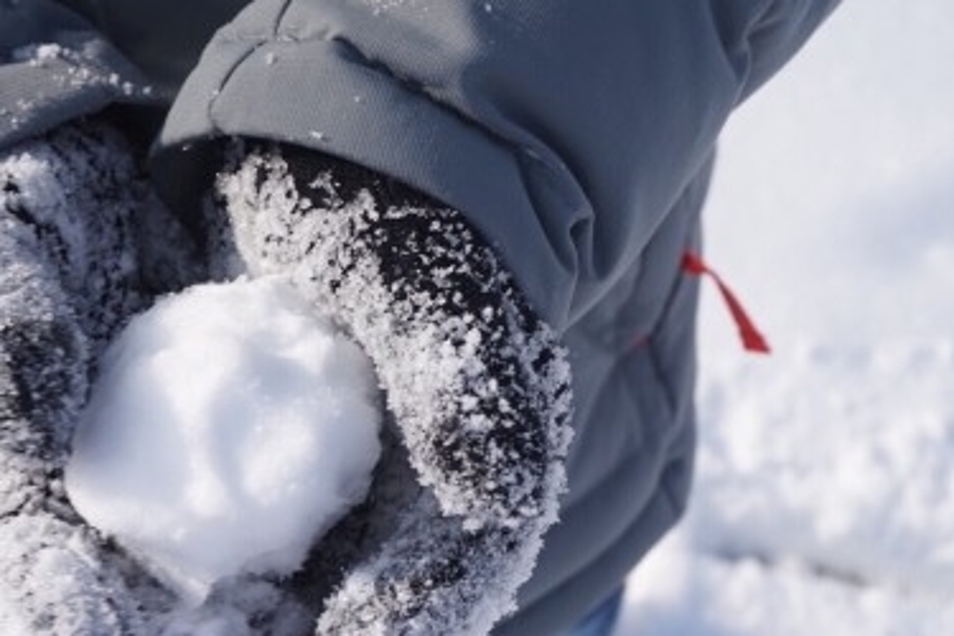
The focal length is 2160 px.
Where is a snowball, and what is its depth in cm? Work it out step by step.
Location: (225, 433)
Opposite edges: (115, 538), (337, 331)
Size in pixels = √((337 − 115)² + (538 − 331)²) = 304 px
Actual size ≈ 7.8 cm
Distance = focal length × actual size ÷ size in pixels = 2160 × 7.8 ÷ 304 = 55.4 cm
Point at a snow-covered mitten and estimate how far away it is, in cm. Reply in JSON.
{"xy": [428, 471], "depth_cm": 53.9}
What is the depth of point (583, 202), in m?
0.56
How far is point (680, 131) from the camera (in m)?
0.59
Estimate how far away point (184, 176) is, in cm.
59.1
